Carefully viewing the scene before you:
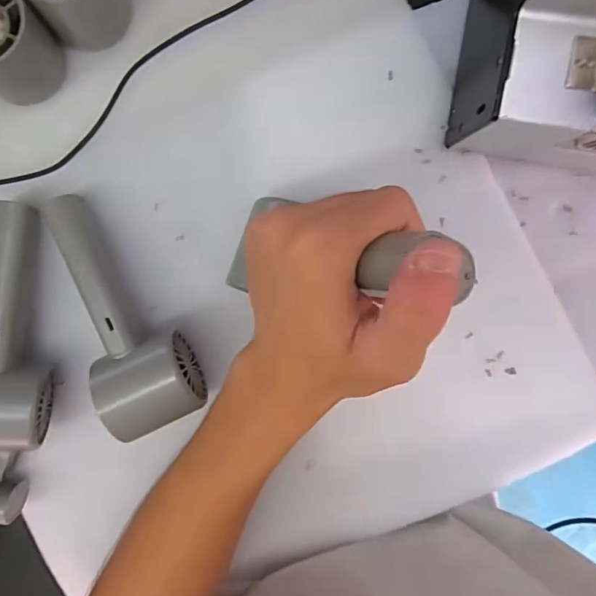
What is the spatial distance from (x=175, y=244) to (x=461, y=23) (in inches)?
9.27

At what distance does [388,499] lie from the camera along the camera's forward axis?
34.6 centimetres

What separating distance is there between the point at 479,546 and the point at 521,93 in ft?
0.93

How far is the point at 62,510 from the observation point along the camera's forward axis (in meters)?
0.36

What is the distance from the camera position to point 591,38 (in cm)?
24.3

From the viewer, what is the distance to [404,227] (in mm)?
201

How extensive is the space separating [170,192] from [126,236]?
42mm

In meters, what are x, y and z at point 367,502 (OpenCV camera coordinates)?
(0.047, 0.143, 0.346)

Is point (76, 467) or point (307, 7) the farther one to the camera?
point (76, 467)

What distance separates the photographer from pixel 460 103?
313 millimetres

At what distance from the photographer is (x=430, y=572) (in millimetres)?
331

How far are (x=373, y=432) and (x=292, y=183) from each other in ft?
0.60

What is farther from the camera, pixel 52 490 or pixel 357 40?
pixel 52 490

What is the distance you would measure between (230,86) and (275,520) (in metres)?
0.30

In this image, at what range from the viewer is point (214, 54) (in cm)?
30.2

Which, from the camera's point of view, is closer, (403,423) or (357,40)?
(357,40)

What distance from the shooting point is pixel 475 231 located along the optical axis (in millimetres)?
325

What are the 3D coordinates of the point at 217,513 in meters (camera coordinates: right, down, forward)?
(-0.045, 0.118, 0.265)

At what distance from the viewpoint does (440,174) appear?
12.47 inches

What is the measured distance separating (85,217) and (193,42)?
135mm

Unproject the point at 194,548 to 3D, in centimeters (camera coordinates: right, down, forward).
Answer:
(-5.9, 13.9, 26.9)
